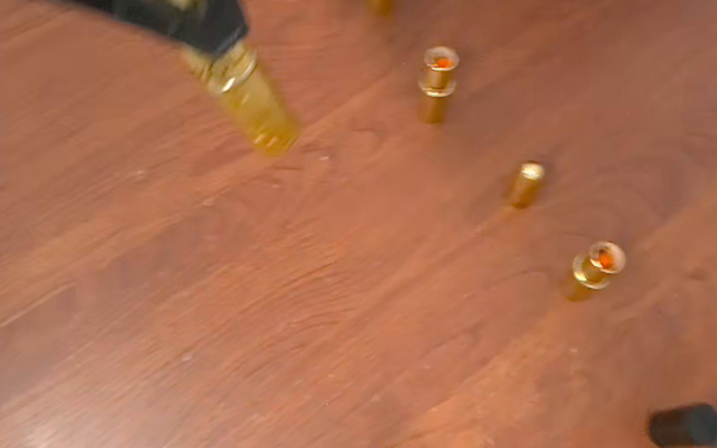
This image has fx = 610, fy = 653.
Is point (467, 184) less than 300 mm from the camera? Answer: Nope
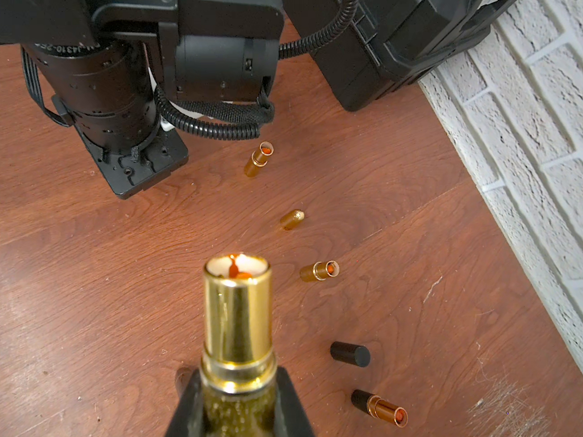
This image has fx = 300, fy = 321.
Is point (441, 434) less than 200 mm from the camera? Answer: Nope
